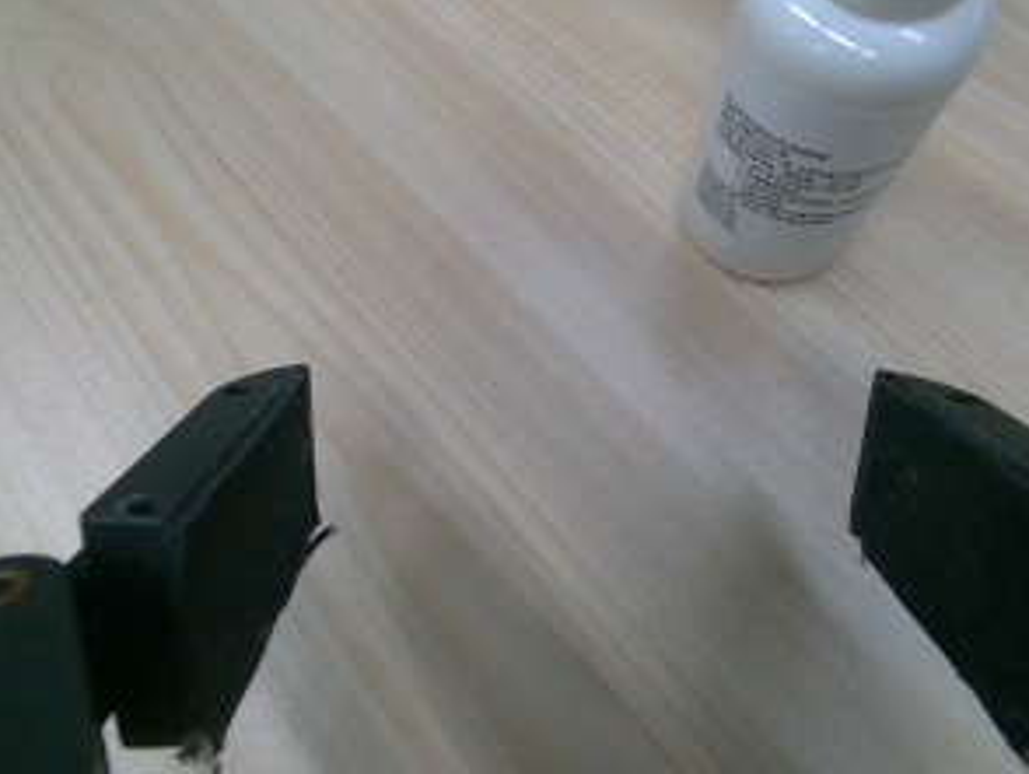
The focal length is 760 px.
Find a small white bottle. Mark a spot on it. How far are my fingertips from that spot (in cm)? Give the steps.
Where the fingertips would meet: at (569, 411), depth ~ 11.2 cm
Small white bottle: at (827, 99), depth ~ 9.3 cm
Forward = object depth - fingertip depth = 9.3 - 11.2 = -1.9 cm
Right of the fingertips ~ 3.0 cm
Down from the fingertips ~ -4.0 cm
Straight-line distance = sqrt(forward**2 + right**2 + down**2) = sqrt((-1.9)**2 + 3.0**2 + (-4.0)**2) = 5.3 cm
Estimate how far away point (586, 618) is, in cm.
11.3
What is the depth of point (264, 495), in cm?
7.9
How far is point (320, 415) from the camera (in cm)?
12.6
